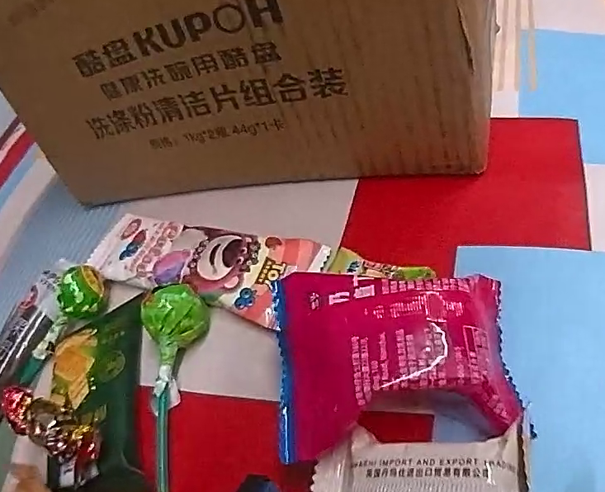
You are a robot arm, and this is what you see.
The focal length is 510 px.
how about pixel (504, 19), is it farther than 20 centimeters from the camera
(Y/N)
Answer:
Y
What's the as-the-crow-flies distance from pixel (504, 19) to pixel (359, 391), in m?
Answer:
0.279
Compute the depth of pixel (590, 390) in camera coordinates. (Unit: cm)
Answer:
12.7
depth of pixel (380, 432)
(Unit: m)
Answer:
0.143
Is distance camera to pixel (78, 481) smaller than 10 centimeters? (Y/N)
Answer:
N
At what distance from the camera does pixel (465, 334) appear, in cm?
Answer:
12.8
